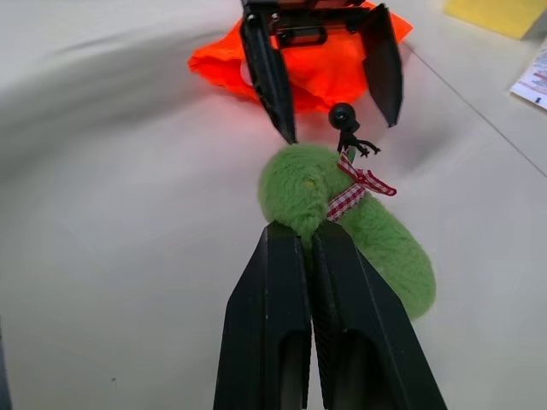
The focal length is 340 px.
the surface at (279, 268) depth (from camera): 71 mm
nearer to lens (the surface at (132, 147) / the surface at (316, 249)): The surface at (316, 249)
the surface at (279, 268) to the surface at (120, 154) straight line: 189 mm
